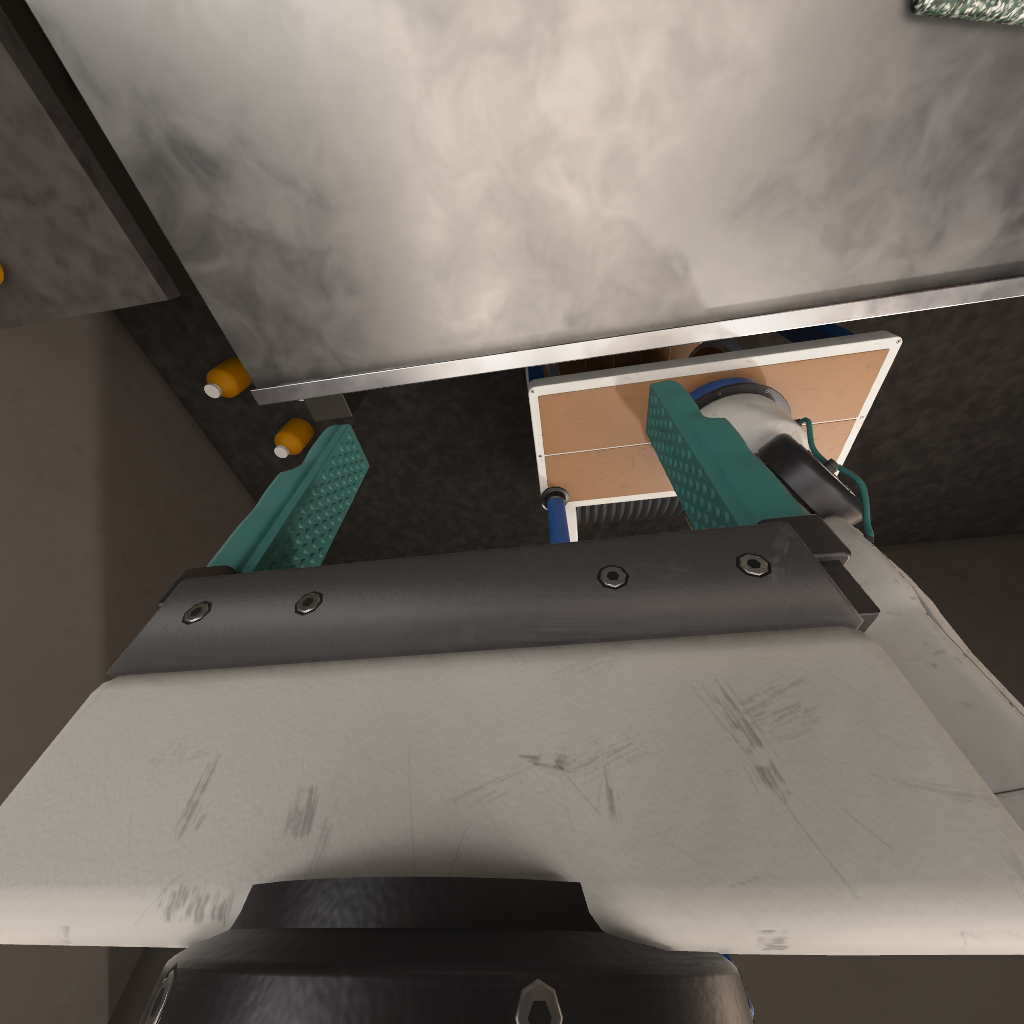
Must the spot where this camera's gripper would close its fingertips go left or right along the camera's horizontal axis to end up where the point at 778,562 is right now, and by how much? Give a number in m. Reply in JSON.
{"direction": "right", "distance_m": 0.045}

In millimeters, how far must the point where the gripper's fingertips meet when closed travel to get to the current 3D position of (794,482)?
406

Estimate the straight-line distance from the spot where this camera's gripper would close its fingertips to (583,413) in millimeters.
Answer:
488

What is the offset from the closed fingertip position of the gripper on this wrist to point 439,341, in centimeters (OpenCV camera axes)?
(-9.2, -19.6, 37.1)

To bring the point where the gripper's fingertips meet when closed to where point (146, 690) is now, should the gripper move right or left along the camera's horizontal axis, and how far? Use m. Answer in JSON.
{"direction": "left", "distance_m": 0.048}

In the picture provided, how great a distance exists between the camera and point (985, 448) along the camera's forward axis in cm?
159.8

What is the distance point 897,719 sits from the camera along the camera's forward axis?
0.041m

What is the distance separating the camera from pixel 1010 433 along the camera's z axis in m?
1.552

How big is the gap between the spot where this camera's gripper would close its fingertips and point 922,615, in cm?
38.5

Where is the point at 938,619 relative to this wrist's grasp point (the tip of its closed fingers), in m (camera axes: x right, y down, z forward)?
(0.353, 0.120, 0.168)

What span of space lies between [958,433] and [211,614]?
93.86 inches

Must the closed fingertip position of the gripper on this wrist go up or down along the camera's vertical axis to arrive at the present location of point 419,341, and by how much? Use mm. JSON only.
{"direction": "up", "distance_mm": 196}

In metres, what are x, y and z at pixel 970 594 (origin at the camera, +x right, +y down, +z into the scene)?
(2.022, 0.364, 1.717)

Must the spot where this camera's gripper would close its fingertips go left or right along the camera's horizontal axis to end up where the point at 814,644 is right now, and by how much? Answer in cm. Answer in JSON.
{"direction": "right", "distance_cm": 4.2}

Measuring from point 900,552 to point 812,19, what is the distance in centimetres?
238.2

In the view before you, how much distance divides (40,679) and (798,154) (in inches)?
71.61

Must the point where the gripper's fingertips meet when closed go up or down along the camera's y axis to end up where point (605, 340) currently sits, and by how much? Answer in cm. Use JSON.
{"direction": "up", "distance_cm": 19.0}

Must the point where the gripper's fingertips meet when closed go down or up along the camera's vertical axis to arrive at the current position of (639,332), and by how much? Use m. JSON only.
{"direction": "up", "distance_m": 0.197}

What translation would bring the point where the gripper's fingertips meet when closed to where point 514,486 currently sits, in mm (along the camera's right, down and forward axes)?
(16, -82, 1593)

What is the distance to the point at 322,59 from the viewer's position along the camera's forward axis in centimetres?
35.8
